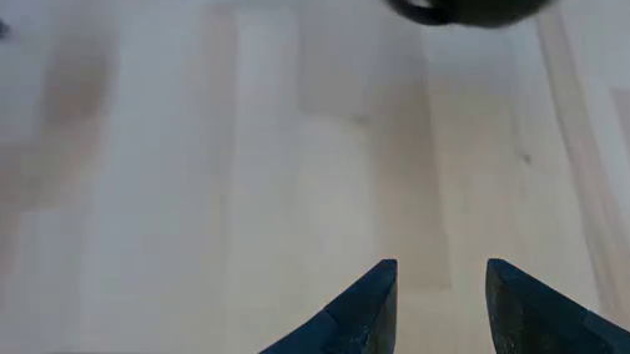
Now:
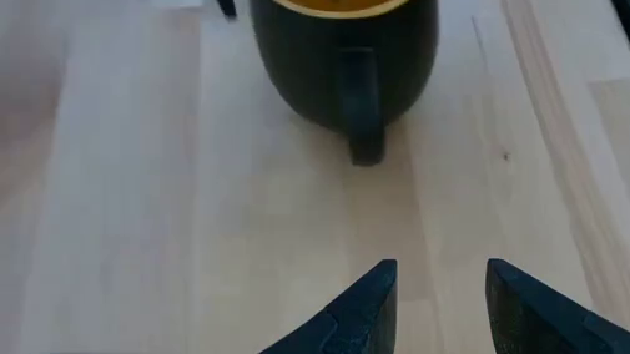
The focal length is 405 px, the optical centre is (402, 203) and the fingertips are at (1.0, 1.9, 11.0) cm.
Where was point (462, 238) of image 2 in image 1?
[479, 238]
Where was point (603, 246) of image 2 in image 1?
[613, 252]
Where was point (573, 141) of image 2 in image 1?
[592, 147]
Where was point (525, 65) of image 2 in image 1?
[551, 69]
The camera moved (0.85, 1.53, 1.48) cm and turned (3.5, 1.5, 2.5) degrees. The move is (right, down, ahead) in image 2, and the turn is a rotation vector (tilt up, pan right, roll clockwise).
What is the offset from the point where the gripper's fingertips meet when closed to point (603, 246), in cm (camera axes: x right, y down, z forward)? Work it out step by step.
Match in image 1: (613, 252)
Lens distortion: small
Without the rotation = (613, 252) rotated by (-3.5, -1.5, -2.5) degrees = (604, 267)
Shift in y = 267 − 246 = 21 px
Pixels from centre = 267 − 203 = 64 px
Depth = (focal length × move down − pixels from centre × move ahead) / shift = (405 × 1.53 − 64 × 1.48) / 21 = (619.65 − 94.72) / 21 = 524.93 / 21 = 25.0 cm
Right of the camera = (x − centre x) × depth / focal length = (603 − 402) × 25.0 / 405 = 12.4 cm
Down from the camera = (y − centre y) × depth / focal length = (246 − 203) × 25.0 / 405 = 2.7 cm
From the fingertips = (right, down, depth) − fingertips = (12.4, 2.7, 25.0) − (1.0, 1.9, 11.0) = (11.4, 0.8, 14.0) cm
Is that point where the fingertips would close? no
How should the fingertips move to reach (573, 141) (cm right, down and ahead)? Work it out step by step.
Match in image 1: (592, 147)
Lens distortion: small
Without the rotation = (592, 147) rotated by (-3.5, -1.5, -2.5) degrees = (576, 165)
Shift in y = 165 − 141 = 24 px
Pixels from centre = 165 − 203 = -38 px
Depth = (focal length × move down − pixels from centre × move ahead) / shift = (405 × 1.53 − (-38) × 1.48) / 24 = (619.65 − (-56.24)) / 24 = 675.89 / 24 = 28.2 cm
Right of the camera = (x − centre x) × depth / focal length = (573 − 402) × 28.2 / 405 = 11.9 cm
Down from the camera = (y − centre y) × depth / focal length = (141 − 203) × 28.2 / 405 = -4.3 cm
From the fingertips = (right, down, depth) − fingertips = (11.9, -4.3, 28.2) − (1.0, 1.9, 11.0) = (10.9, -6.2, 17.2) cm
Is that point where the fingertips would close? no
